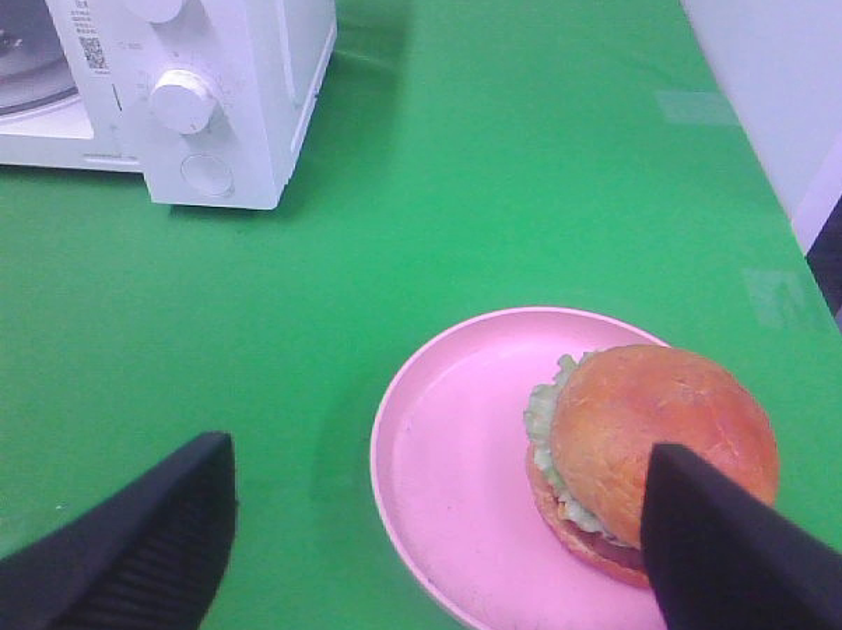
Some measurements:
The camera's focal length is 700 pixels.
What's the straight-line gap from fingertip to the pink plate at (x=448, y=484) in mm? Answer in JSON.
Answer: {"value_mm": 271}
